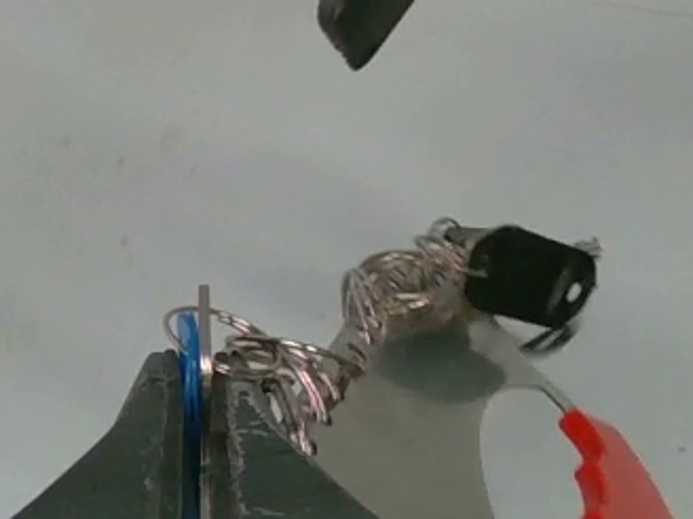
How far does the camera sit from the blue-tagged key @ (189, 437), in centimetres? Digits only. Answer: 10.8
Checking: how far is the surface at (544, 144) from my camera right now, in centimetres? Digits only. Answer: 40.5
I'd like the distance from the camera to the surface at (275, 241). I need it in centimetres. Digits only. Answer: 45.7
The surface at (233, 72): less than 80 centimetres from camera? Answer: yep
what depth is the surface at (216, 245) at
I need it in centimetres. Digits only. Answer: 47.5
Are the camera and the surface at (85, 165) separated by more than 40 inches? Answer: nope
